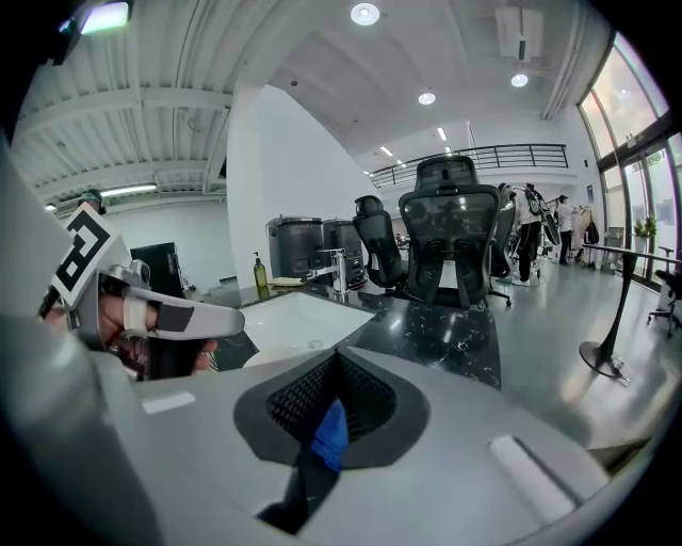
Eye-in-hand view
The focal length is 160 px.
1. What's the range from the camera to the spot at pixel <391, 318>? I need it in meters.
approx. 0.389 m
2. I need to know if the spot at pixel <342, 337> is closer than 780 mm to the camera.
yes
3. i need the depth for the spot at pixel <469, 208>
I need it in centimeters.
approx. 60.3 cm
